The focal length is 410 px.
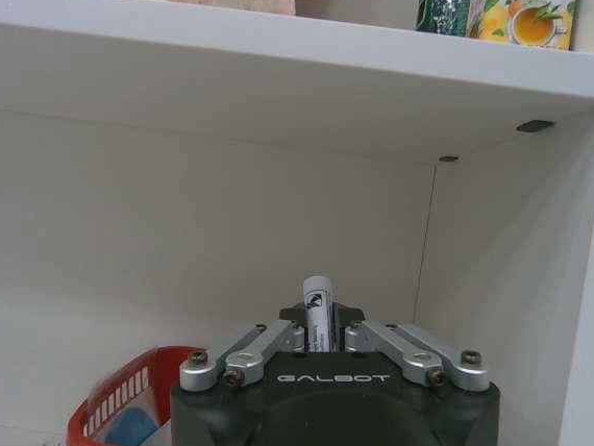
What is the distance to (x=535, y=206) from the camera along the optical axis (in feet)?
0.696

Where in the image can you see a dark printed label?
(316, 306)

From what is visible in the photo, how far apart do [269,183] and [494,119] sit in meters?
0.235

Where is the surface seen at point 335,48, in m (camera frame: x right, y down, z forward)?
(0.016, -0.072, 0.167)

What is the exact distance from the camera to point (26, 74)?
0.251 meters

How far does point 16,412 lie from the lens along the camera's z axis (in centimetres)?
42.3

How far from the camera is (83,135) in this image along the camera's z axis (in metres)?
0.412

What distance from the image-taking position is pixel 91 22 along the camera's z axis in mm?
170

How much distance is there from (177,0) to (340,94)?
88mm

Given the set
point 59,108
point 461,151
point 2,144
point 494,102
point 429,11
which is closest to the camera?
point 494,102

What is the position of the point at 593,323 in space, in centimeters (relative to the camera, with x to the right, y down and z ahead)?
(12.3, 4.2, 16.7)

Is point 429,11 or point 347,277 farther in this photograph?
point 347,277

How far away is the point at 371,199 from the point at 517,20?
226 mm

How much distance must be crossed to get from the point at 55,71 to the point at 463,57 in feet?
0.726

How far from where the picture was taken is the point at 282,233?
0.410m

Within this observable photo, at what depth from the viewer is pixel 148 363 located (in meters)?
0.369

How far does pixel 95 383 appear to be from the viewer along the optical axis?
420mm

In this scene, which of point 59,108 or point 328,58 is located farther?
point 59,108
